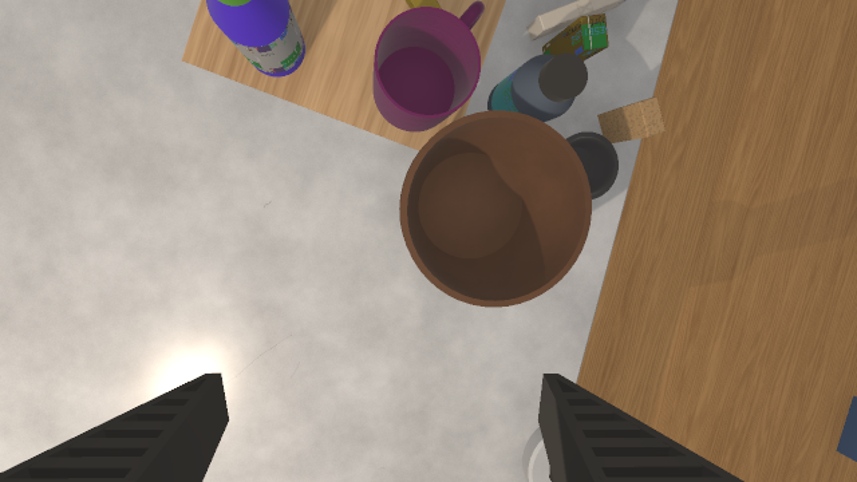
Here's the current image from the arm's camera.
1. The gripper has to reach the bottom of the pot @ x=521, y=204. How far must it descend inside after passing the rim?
92 mm
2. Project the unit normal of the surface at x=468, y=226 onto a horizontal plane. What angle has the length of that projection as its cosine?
90 degrees
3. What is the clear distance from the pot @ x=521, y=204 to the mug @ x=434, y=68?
6 mm
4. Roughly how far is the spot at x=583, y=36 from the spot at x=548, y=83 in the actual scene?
72 mm
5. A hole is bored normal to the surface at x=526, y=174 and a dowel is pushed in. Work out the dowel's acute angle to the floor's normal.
72 degrees
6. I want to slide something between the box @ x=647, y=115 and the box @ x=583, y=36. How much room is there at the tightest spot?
50 mm
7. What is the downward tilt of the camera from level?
80 degrees
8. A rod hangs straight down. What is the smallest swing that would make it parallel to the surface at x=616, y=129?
0 degrees
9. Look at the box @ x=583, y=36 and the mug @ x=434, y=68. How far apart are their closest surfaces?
69 mm
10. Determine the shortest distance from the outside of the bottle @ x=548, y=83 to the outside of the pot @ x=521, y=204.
5 mm
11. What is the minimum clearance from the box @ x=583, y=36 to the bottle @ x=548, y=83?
18 mm
